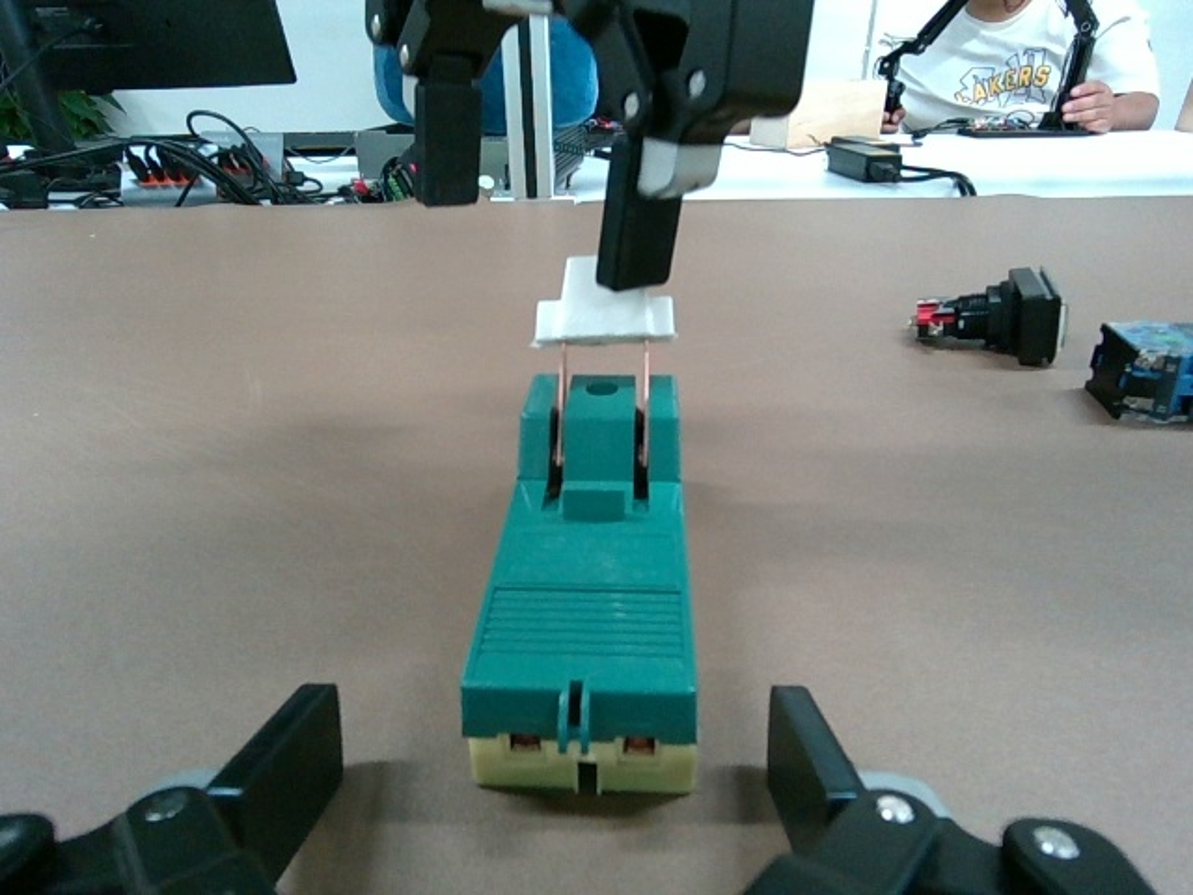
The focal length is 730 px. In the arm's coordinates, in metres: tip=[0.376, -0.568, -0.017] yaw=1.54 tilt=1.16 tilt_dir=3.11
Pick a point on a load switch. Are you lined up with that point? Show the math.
Load switch: at (582, 618)
Where the gripper would land if lowered vertically: (557, 728)
Gap right in the picture ≈ 0.006 m
Gap up in the picture ≈ -0.005 m, after correcting for the viewing angle (in raw pixels, the point is above the landing spot)
Picture right, in the arm's axes = (cos(yaw), sin(yaw)) = (cos(1.54), sin(1.54)) = (0.031, 1.000)
Picture up, in the arm's axes = (-sin(yaw), cos(yaw)) = (-1.000, 0.031)
Move = gap right × picture right + gap up × picture up = 0.006 × (0.031, 1.000) + (-0.005) × (-1.000, 0.031) = (0.005, 0.006) m
New position = tip + move = (0.376, -0.568) + (0.005, 0.006) = (0.381, -0.562) m
Distance to move = √(0.005² + 0.006²) = 0.008 m
Lined up (within 0.02 m)? 0.008 < 0.02, so yes
